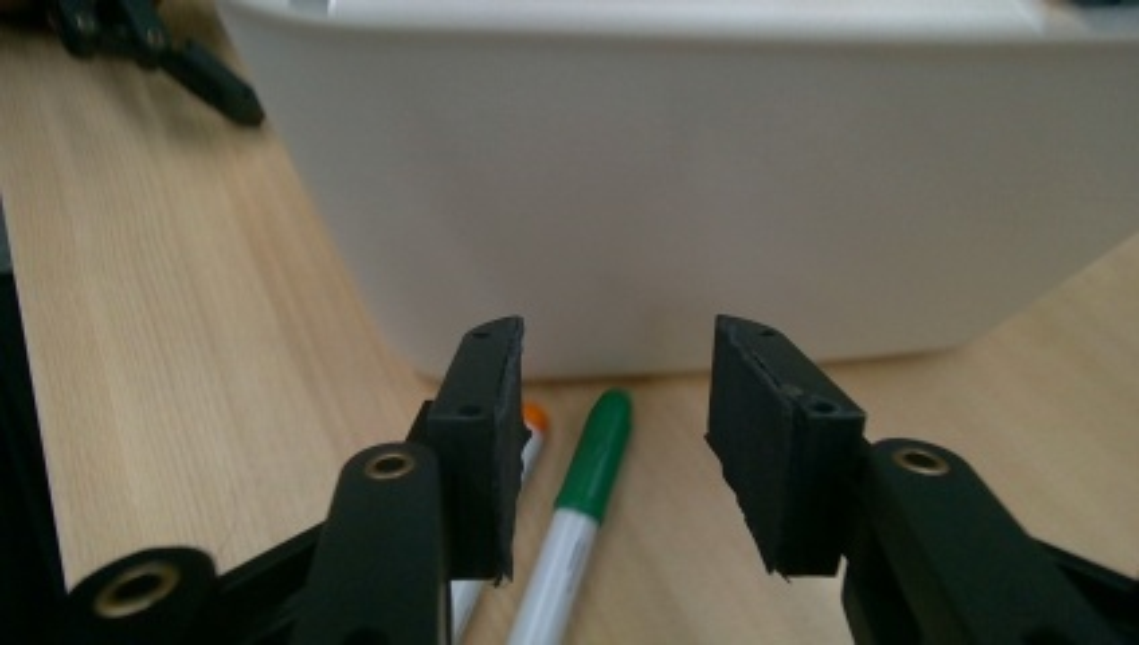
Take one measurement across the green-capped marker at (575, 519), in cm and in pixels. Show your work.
Physical span ≈ 1.3 cm
Edges: (556, 513), (597, 527)
Span in pixels = √((597 − 556)² + (527 − 513)²) = 43 px
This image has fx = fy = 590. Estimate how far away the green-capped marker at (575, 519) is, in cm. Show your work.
Distance = focal length × physical span / span in pixels = 590 × 1.3 / 43 = 17.8 cm
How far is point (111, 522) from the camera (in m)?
0.185
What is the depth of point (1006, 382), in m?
0.233
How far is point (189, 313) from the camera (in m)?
0.225
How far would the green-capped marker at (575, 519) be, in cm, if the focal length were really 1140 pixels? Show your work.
Distance = focal length × physical span / span in pixels = 1140 × 1.3 / 43 = 34.5 cm
